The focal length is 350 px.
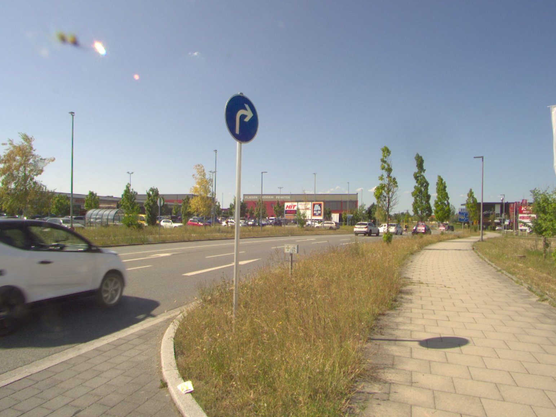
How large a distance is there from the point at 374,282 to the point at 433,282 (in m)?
2.08

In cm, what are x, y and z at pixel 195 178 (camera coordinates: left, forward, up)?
(885, 3777, 308)

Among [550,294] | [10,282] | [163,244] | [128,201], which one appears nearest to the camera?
[10,282]

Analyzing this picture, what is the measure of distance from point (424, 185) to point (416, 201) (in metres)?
1.47

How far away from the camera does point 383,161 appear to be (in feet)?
67.8

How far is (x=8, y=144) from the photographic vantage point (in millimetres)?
22331

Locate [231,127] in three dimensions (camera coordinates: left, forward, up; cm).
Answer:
(58, 437, 95)

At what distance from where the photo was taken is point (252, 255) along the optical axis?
15008 mm

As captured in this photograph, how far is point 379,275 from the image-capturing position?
7.93 m

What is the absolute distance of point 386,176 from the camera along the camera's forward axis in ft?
67.6

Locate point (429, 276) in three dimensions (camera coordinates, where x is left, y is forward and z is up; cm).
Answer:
(-410, 979, -178)

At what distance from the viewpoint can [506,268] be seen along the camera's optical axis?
11456 millimetres

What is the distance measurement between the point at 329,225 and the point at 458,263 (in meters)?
50.8

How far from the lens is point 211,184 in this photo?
3734cm

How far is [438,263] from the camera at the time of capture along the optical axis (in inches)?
524

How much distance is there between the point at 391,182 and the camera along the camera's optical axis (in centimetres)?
2047

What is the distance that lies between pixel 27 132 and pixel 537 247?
148 ft

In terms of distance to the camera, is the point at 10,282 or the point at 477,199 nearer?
the point at 10,282

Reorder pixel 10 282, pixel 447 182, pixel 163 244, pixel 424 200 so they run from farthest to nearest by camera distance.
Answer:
pixel 447 182, pixel 424 200, pixel 163 244, pixel 10 282

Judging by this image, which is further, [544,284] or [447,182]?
[447,182]

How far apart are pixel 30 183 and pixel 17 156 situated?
1907 millimetres

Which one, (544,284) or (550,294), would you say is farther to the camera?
(544,284)

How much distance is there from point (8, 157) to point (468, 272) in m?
24.5
